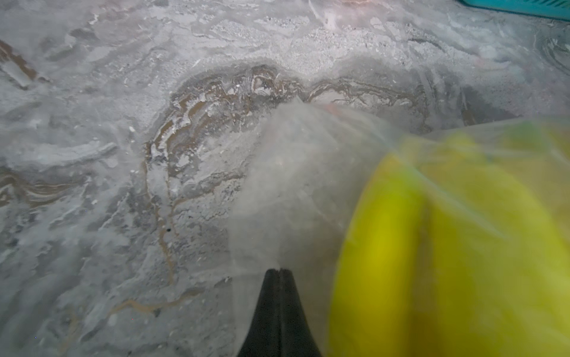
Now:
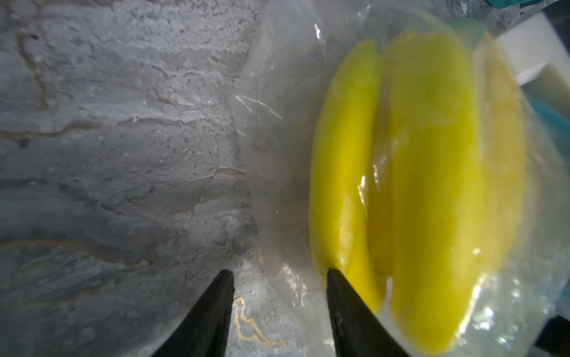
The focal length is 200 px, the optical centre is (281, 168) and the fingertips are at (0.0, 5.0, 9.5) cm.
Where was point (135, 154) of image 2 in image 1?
[226, 311]
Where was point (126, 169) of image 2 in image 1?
[219, 326]
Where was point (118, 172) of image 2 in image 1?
[214, 330]
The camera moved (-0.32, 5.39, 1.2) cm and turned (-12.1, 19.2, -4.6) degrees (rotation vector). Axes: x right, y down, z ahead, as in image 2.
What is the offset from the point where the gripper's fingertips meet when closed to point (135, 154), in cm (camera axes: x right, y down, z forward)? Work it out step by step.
Same point in image 1: (226, 311)
Lens distortion: small, but non-square pixels can throw off triangulation
Estimated depth ≈ 9.6 cm
Right of the camera = (x - centre x) · depth / focal length = (135 - 281) · 9.6 / 200 = -7.0 cm
Down from the camera = (y - centre y) · depth / focal length = (154 - 168) · 9.6 / 200 = -0.7 cm
From the fingertips = (right, down, depth) - fingertips = (-7.0, -0.7, 9.6) - (0.0, 5.0, 9.5) = (-7.0, -5.7, 0.1) cm
Between the fingers? no
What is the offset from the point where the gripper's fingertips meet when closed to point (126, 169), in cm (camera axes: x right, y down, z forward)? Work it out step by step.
Same point in image 1: (219, 326)
Lens distortion: small, but non-square pixels can throw off triangulation
Estimated depth ≈ 9.4 cm
Right of the camera = (x - centre x) · depth / focal length = (126 - 281) · 9.4 / 200 = -7.3 cm
Down from the camera = (y - centre y) · depth / focal length = (169 - 168) · 9.4 / 200 = 0.0 cm
From the fingertips = (right, down, depth) - fingertips = (-7.3, 0.0, 9.4) - (0.0, 5.0, 9.5) = (-7.3, -5.0, -0.1) cm
Between the fingers? no
